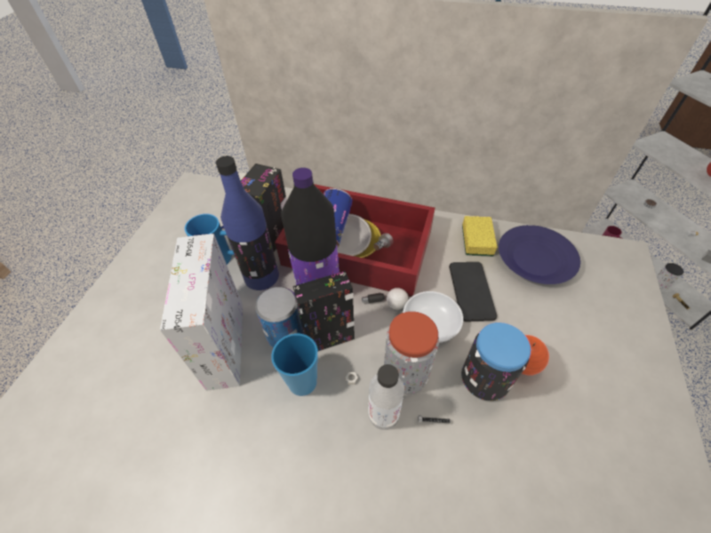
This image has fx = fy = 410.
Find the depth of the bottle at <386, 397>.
58.0 centimeters.
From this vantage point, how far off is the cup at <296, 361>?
71.8 centimeters.
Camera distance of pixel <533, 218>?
137.6 centimeters.
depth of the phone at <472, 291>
83.9 centimeters.
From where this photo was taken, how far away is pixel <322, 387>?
72.2 centimeters.
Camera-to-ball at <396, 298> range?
79.3 centimeters.
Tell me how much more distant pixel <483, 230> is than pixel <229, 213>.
21.1 centimeters.
